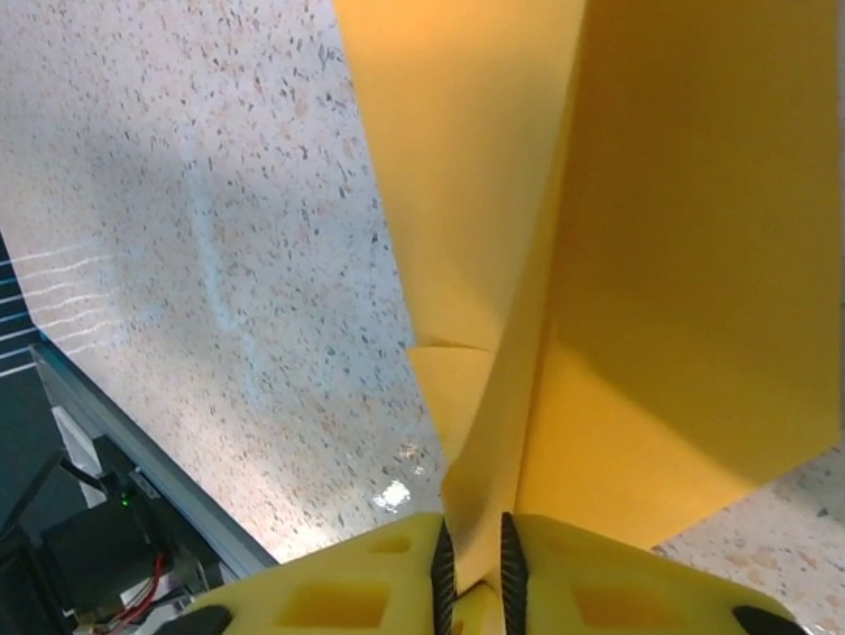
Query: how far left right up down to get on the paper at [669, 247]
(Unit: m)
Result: right 0.030, up 0.040
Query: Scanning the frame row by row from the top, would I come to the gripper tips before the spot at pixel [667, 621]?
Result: yes
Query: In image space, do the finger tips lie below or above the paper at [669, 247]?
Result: below
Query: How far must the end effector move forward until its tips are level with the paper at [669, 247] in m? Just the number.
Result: 0.022
